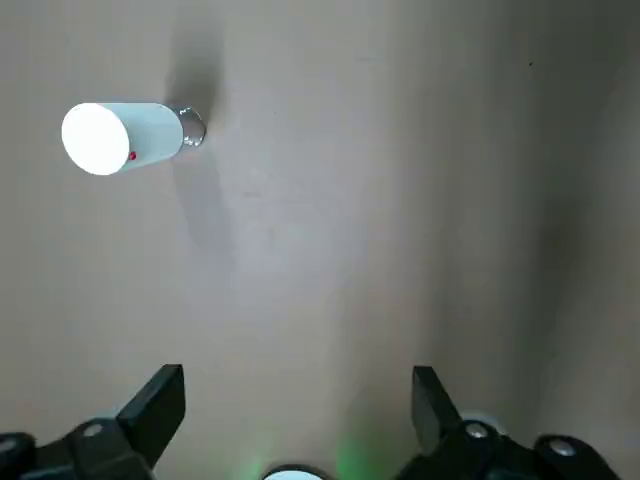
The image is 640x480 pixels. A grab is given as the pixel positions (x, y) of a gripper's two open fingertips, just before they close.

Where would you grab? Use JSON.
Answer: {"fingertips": [[103, 91], [127, 181]]}

